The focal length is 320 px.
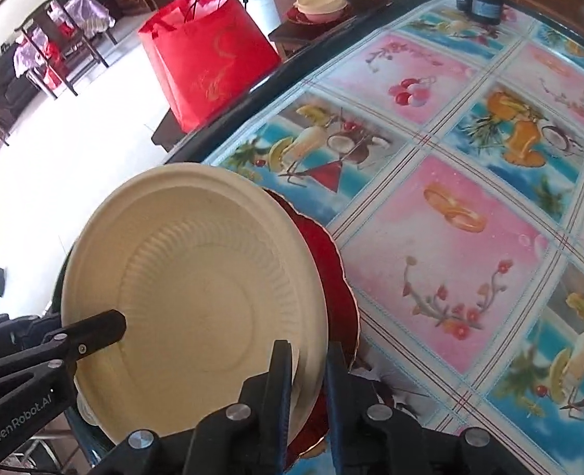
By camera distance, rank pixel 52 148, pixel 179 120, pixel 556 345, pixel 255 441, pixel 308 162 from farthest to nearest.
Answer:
pixel 52 148
pixel 179 120
pixel 308 162
pixel 556 345
pixel 255 441

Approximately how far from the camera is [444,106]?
26.3cm

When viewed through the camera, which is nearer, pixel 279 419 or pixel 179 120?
pixel 279 419

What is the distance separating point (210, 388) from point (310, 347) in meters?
0.079

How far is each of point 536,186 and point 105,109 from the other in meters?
2.401

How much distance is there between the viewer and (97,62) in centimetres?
236.5

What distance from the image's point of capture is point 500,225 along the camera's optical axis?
205 millimetres

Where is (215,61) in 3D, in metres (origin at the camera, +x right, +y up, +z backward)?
(-0.142, 0.328, -0.521)

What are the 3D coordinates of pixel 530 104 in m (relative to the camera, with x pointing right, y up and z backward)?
(0.243, 0.146, -0.244)

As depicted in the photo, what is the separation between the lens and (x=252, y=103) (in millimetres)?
316

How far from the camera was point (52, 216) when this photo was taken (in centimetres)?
152.2

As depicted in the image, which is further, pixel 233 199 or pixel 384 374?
pixel 384 374

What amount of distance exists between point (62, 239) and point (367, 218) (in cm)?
175.3

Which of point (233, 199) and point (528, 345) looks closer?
point (233, 199)

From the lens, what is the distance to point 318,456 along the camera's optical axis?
17.0cm

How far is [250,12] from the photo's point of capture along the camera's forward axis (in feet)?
4.805

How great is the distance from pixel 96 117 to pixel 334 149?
2257 mm

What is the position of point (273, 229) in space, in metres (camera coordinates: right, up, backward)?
(-0.007, 0.003, -0.121)

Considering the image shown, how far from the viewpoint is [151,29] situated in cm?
54.0

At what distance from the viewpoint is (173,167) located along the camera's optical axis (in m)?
0.141

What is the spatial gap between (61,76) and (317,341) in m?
3.539

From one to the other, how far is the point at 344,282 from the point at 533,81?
0.335 metres

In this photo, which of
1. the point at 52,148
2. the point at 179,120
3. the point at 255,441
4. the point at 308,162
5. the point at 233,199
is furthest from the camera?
the point at 52,148
